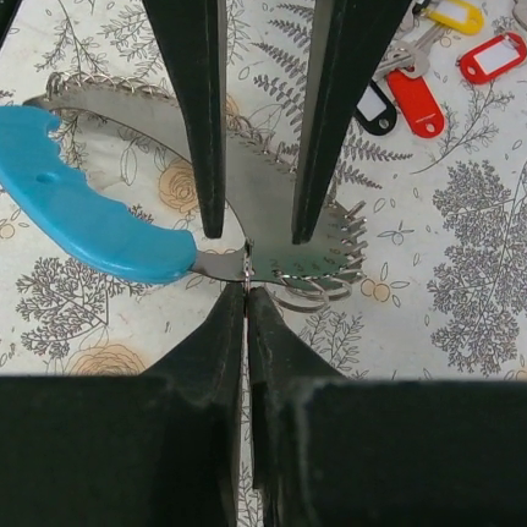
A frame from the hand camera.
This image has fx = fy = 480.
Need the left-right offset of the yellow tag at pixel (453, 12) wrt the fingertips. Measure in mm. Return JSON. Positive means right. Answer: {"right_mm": 126}
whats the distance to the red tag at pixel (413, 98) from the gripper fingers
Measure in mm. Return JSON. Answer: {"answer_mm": 189}
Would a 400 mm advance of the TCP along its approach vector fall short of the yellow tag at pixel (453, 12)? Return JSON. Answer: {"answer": false}
